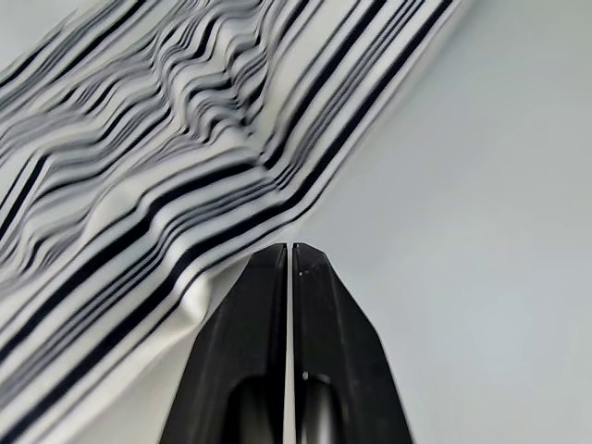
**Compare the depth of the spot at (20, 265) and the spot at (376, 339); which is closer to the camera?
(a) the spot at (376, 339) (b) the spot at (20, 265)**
(a)

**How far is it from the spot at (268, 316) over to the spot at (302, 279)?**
0.014 meters

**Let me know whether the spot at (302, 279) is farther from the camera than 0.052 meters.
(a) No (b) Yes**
(b)

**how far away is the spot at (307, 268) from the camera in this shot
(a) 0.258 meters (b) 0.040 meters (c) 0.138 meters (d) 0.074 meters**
(d)

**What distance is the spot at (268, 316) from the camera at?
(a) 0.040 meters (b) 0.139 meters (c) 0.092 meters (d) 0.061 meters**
(d)

